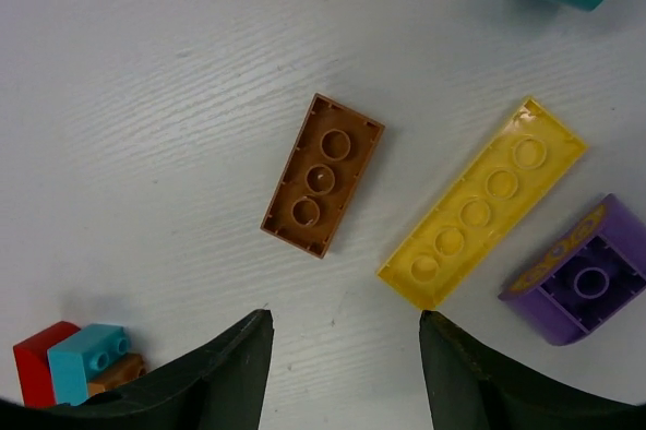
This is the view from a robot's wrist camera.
Of the two objects the red lego at [32, 351] and the teal lego at [80, 357], which is at the greater distance from the gripper's fingertips?
Options: the red lego | the teal lego
the red lego
Between the purple brick at [608, 257] and the brown lego at [337, 141], which sits farther from the robot's fingertips?
Options: the brown lego | the purple brick
the purple brick
